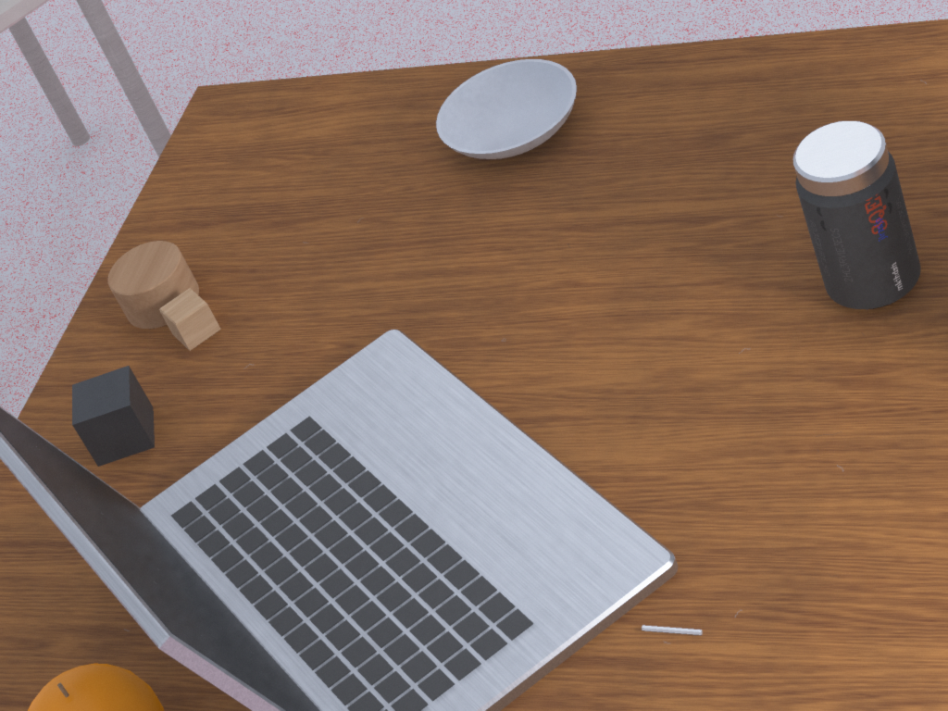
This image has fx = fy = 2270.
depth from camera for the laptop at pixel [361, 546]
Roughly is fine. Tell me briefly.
About 1.4 m from the camera.
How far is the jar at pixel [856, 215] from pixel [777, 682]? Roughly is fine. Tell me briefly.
Just about 0.3 m.
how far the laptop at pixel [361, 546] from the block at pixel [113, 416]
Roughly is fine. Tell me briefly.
Roughly 0.2 m in a straight line.
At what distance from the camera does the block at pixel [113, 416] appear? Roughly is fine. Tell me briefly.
1.5 m, roughly.
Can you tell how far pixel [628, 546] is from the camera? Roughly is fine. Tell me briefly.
1.3 m or so.
